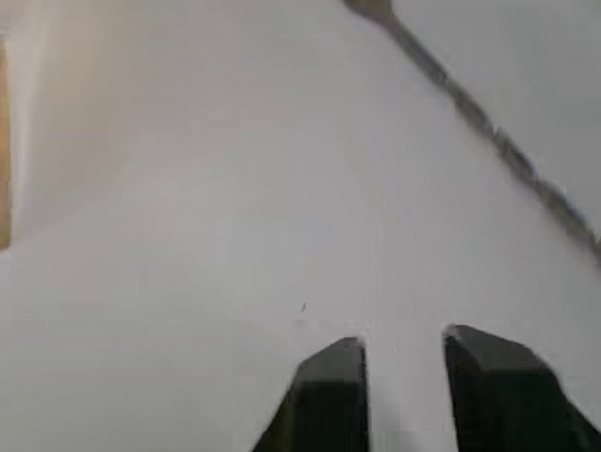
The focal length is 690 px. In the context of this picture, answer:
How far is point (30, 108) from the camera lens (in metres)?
0.202

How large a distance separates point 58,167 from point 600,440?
154 mm

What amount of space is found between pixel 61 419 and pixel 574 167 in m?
0.135

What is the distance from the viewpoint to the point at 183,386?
0.447ft

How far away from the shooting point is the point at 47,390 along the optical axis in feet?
0.453

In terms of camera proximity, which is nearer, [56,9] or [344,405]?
[344,405]

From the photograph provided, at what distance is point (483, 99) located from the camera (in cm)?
19.5

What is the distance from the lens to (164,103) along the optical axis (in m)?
0.201

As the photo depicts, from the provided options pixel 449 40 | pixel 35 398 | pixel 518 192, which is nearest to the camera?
pixel 35 398

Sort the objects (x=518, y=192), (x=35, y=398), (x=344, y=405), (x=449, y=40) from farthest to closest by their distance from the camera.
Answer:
(x=449, y=40) → (x=518, y=192) → (x=35, y=398) → (x=344, y=405)

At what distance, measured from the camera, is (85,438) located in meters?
0.129

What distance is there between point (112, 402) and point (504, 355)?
0.085m

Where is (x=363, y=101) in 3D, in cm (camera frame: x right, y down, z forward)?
(1.8, -3.4, 19.6)

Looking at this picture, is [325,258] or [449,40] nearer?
[325,258]

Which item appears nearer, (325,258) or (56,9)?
(325,258)

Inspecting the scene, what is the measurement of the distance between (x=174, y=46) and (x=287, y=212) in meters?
0.081

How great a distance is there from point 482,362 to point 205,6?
0.609 ft

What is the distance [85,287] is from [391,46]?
117 mm

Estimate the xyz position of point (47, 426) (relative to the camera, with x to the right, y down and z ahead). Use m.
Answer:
(-0.049, 0.039, 0.132)

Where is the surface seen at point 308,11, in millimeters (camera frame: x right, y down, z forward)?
(3, -68, 229)

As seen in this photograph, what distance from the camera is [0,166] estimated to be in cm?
17.3

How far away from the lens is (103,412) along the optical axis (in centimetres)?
13.3

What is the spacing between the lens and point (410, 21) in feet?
0.726
